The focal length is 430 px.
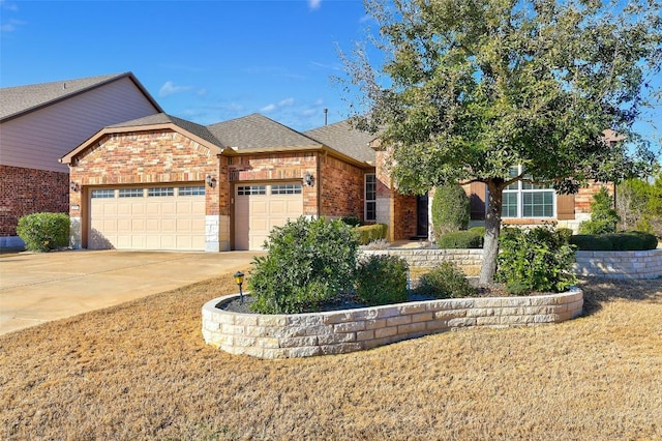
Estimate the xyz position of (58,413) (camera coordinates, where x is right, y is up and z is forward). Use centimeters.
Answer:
(-208, -147, 330)

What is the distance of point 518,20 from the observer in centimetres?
629

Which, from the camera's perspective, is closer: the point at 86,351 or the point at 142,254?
the point at 86,351

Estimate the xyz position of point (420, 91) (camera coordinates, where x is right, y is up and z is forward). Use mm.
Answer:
(1237, 1780, 5980)

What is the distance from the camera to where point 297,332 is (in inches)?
178

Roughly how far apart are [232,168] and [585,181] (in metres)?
10.7

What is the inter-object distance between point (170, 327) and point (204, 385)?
6.11 ft

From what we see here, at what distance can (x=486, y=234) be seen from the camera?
7.06 metres

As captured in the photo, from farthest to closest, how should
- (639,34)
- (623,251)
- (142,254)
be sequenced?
(142,254) > (623,251) > (639,34)

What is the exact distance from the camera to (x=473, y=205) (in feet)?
45.2

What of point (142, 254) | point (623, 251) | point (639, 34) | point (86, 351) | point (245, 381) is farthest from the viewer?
point (142, 254)

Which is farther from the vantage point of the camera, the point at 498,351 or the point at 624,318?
the point at 624,318

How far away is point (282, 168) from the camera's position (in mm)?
13852

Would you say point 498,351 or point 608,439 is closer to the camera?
point 608,439

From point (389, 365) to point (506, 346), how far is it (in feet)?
4.94

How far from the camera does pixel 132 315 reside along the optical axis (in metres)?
5.92

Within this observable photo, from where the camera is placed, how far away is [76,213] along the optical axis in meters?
15.7

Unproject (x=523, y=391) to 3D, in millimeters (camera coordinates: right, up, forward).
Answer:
(1662, -1474, 3727)

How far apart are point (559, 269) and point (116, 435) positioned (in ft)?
19.0

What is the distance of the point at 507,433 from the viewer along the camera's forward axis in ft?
10.1

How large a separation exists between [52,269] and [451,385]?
9924 mm

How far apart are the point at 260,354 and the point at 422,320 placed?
1.99m

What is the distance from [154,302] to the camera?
6613mm
